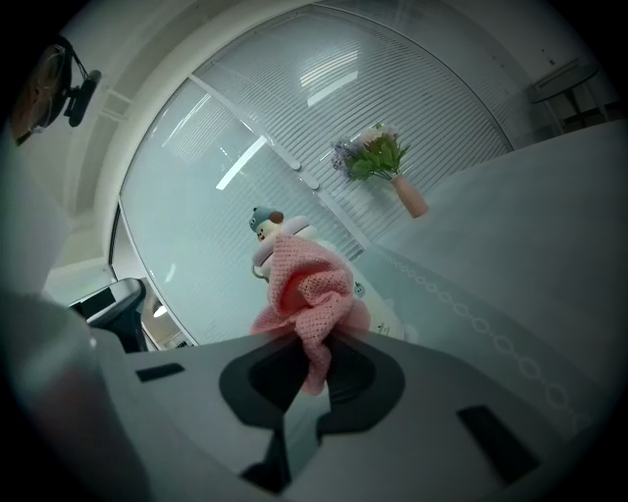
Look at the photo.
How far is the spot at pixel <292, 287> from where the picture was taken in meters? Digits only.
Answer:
0.099
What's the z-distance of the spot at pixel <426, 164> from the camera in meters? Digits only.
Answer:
0.431
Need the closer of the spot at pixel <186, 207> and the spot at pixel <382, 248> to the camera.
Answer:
spot at pixel <382, 248>
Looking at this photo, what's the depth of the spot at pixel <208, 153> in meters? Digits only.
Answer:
0.517
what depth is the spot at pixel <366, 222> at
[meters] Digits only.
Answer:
0.499
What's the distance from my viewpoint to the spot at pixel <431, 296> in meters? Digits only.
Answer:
0.146
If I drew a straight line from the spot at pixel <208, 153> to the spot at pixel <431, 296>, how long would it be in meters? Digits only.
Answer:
0.883
